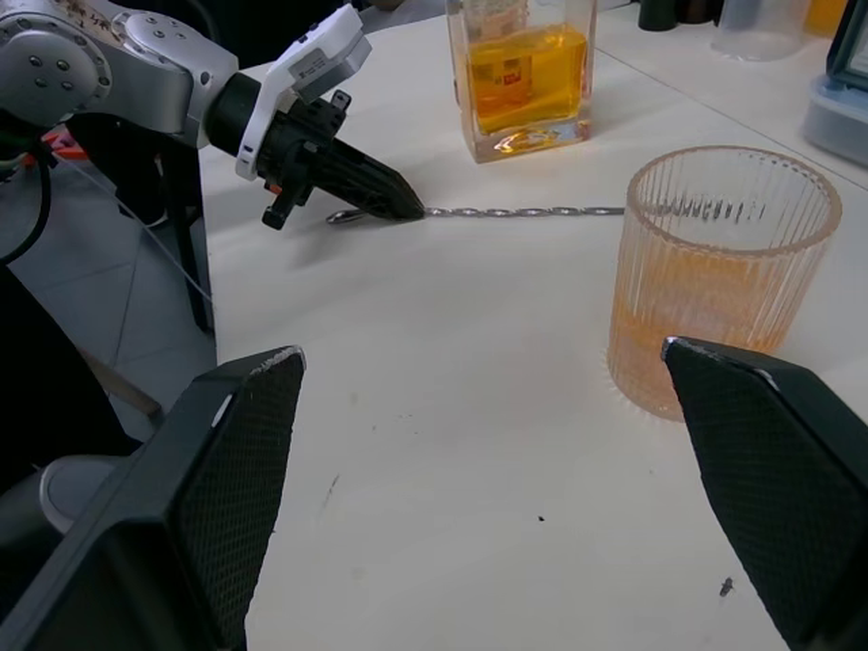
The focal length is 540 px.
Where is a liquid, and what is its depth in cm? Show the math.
Location: (525, 73)
Endpoints: (470, 89), (584, 67)
Size in pixels = √((584 - 470)² + (89 - 67)²) = 116 px
Actual size ≈ 7.9 cm
Depth = focal length × actual size / size in pixels = 540 × 7.9 / 116 = 36.8 cm
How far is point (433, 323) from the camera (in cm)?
29.2
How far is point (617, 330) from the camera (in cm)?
23.6
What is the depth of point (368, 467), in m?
0.235
